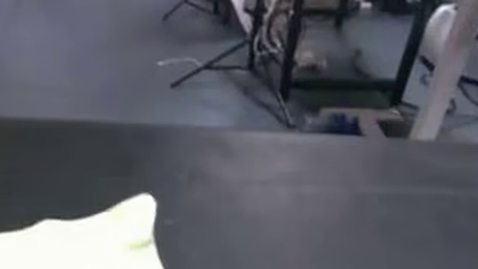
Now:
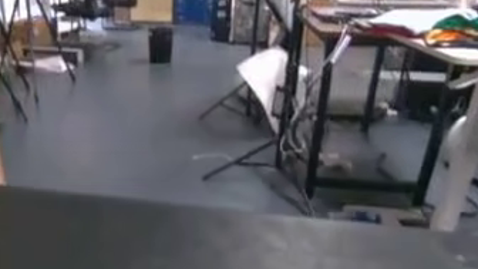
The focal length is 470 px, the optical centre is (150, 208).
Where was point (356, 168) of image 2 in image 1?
[331, 67]
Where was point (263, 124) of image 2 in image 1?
[233, 23]
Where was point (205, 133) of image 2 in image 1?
[170, 35]
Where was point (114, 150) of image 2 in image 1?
[73, 59]
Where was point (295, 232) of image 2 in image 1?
[320, 159]
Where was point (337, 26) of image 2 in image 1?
out of view
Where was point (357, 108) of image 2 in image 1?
[331, 1]
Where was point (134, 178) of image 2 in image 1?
[97, 89]
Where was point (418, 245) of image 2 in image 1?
out of view
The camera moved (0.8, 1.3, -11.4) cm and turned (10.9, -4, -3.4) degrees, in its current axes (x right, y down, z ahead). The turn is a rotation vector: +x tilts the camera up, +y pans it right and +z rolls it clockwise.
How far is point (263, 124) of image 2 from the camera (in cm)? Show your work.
Match in image 1: (233, 23)
Lens distortion: small
Without the rotation = (233, 23) rotated by (-10.9, 4, 3.4) degrees = (270, 124)
Shift in x = 270 - 263 = 7 px, too small to triangulate
Depth: about 318.1 cm
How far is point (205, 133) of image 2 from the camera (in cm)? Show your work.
Match in image 1: (170, 35)
Lens distortion: small
Without the rotation = (170, 35) rotated by (-10.9, 4, 3.4) degrees = (209, 133)
Shift in x = 209 - 205 = 4 px, too small to triangulate
Depth: about 305.8 cm
